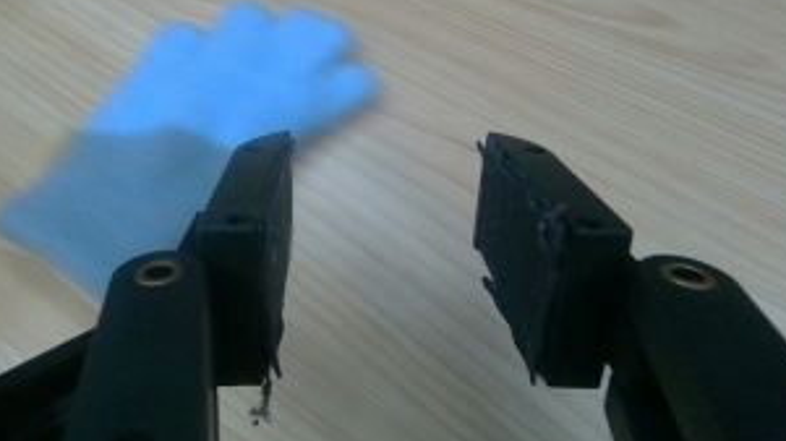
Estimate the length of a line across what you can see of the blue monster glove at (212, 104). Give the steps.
Actual size ≈ 13.0 cm
Endpoints: (24, 245), (327, 19)
Size in the image = √((327 − 24)² + (245 − 19)²) = 378 px
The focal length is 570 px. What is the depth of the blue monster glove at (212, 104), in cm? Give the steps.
Depth = focal length × actual size ÷ size in the image = 570 × 13.0 ÷ 378 = 19.6 cm
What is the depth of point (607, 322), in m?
0.074
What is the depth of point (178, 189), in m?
0.179
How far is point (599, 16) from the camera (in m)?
0.226
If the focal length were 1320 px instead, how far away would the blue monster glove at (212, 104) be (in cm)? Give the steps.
Depth = focal length × actual size ÷ size in the image = 1320 × 13.0 ÷ 378 = 45.4 cm
